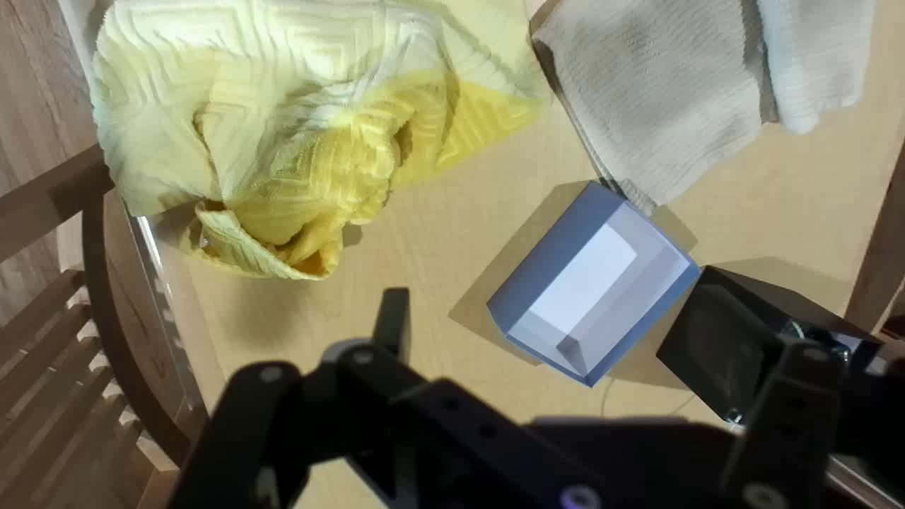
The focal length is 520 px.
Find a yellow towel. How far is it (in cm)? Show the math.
Position in the image: (284, 104)
Opposite edges: (100, 139), (497, 139)
Apparent span = 497 − 100 = 397 px
Real span ≈ 27.6 cm
Distance from the camera = focal length × real span ÷ apparent span = 520 × 27.6 ÷ 397 = 36.2 cm
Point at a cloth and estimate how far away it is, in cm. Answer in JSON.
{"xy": [674, 82], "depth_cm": 44.4}
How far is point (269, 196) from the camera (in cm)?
35.8
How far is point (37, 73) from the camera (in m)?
1.06
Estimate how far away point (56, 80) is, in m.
1.07
